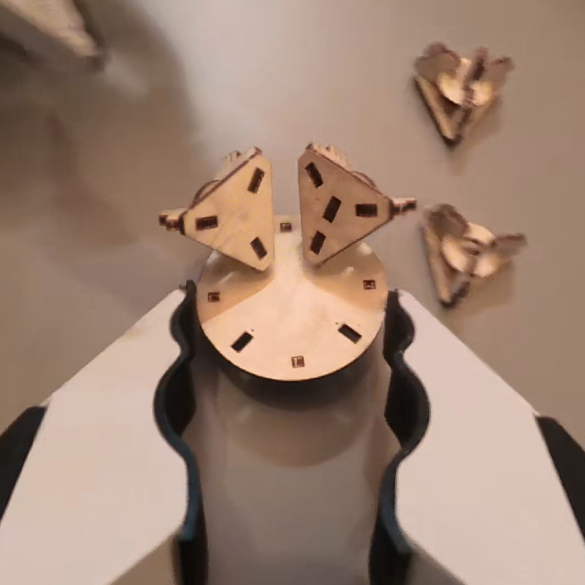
[INFO] pixel (519, 539) z distance from camera: 68 mm
[INFO] depth reading for pixel (387, 475): 78 mm
[INFO] range pixel (435, 329) to pixel (387, 475): 44 mm
[INFO] pixel (356, 514) depth value: 153 mm
[INFO] measured depth of pixel (74, 211): 172 mm
[INFO] pixel (435, 329) depth estimate: 114 mm
[INFO] additional distance pixel (49, 198) beyond pixel (13, 27): 89 mm
